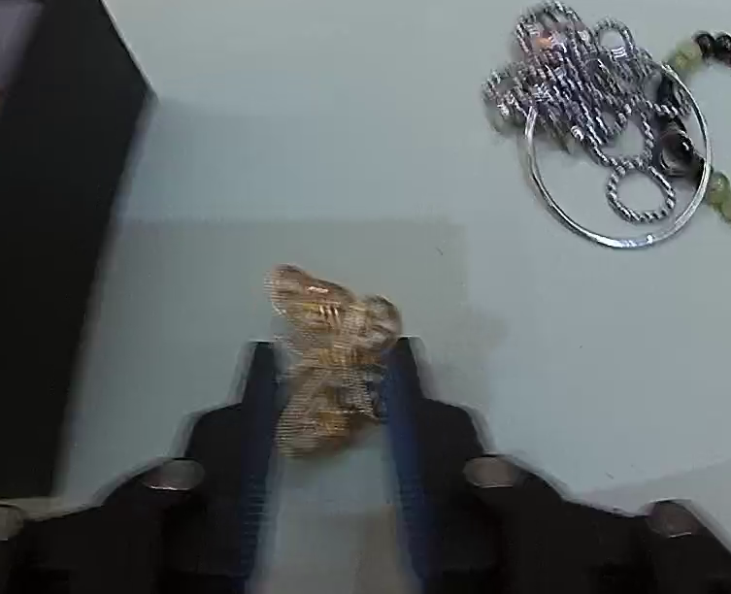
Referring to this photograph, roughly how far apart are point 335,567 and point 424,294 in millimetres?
66

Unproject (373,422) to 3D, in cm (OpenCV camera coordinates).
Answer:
(0.2, 2.8, 13.0)

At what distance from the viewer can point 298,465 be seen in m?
0.131

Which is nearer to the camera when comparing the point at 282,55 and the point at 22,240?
the point at 22,240

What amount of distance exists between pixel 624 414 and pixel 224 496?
0.093 meters

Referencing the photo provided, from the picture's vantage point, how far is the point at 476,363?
0.134m

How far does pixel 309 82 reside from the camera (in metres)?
0.155

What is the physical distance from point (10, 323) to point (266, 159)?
0.249ft

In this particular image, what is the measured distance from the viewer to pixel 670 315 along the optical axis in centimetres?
13.4

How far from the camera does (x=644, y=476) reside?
12.5 cm

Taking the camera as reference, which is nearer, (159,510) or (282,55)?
(159,510)

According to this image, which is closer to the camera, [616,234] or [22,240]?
[22,240]

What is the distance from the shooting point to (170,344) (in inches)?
5.46

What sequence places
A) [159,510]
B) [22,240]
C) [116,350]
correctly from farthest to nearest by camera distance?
[116,350] → [22,240] → [159,510]

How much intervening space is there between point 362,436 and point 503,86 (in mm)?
94

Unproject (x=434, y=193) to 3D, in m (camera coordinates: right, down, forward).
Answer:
(0.017, -0.025, 0.145)

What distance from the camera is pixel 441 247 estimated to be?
0.142 m

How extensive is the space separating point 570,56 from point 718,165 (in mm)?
52

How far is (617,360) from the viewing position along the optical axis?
0.132m

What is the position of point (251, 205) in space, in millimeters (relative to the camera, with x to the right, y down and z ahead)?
(-28, -23, 147)

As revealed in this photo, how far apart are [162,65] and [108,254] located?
0.060 m

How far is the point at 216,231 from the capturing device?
145mm

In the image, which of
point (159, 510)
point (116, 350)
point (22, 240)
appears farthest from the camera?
point (116, 350)
